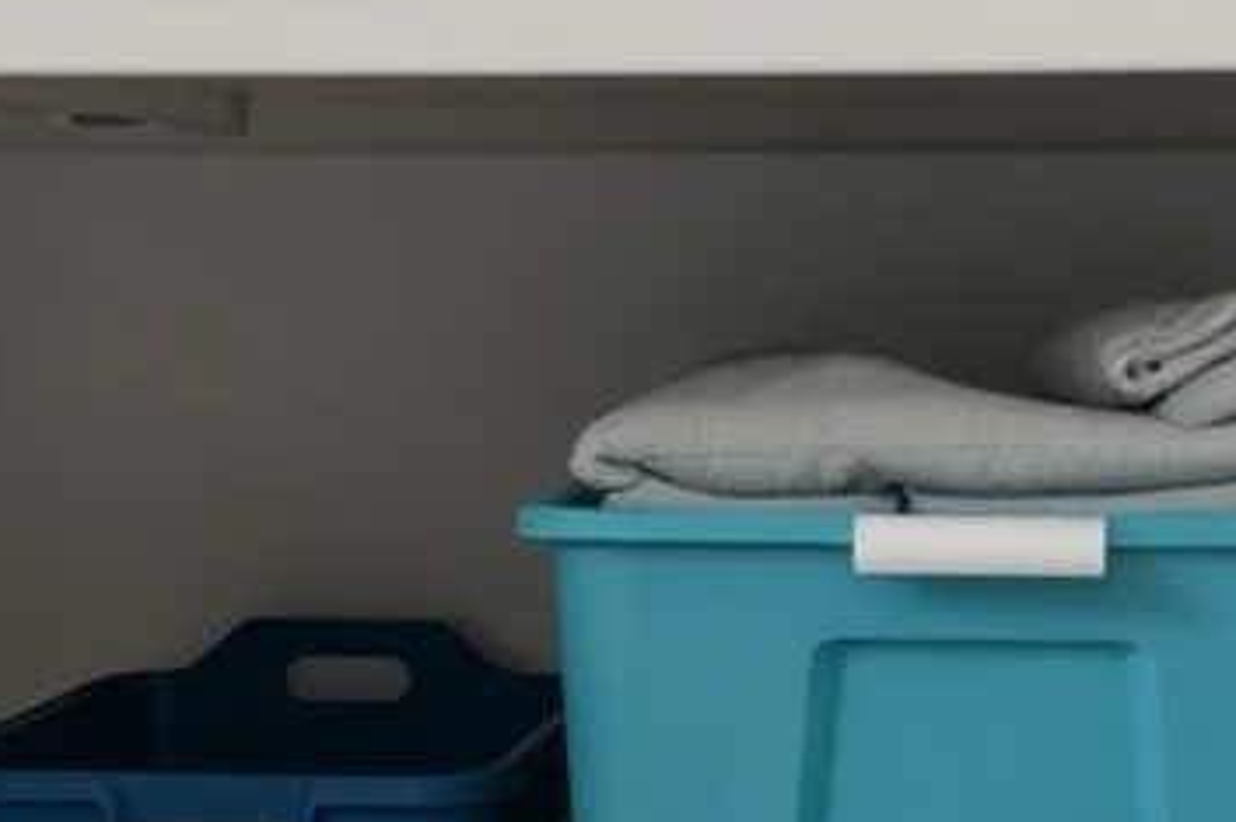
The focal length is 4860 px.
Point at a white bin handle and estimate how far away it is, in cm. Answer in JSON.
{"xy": [978, 543], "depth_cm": 220.5}
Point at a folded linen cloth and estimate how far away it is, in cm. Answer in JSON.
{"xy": [929, 442], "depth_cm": 223.8}
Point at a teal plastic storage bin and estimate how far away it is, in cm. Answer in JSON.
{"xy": [985, 799], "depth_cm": 226.0}
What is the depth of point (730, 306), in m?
2.72
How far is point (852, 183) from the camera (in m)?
2.71
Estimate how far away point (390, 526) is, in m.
2.76
